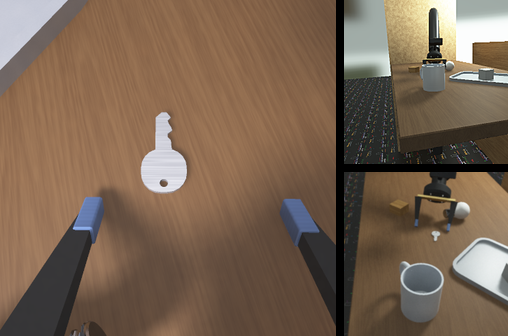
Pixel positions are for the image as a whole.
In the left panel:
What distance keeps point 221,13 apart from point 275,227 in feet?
0.430

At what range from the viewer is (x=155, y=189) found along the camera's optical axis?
0.452 ft

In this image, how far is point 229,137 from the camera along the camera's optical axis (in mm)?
151

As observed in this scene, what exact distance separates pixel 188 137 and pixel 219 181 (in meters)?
0.028

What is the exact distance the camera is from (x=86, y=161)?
0.145 meters

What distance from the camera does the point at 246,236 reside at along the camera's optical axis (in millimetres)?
134

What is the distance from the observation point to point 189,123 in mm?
153

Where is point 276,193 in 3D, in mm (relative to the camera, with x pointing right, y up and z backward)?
(52, -12, -141)

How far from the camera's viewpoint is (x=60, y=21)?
0.169 m

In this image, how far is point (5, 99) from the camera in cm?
15.7

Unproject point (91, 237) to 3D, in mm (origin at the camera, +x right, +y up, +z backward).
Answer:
(-31, -28, -117)

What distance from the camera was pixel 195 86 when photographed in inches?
6.33

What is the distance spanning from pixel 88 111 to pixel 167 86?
4.5 cm

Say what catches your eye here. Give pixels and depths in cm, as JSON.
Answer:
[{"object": "key", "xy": [163, 161], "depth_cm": 14.3}]
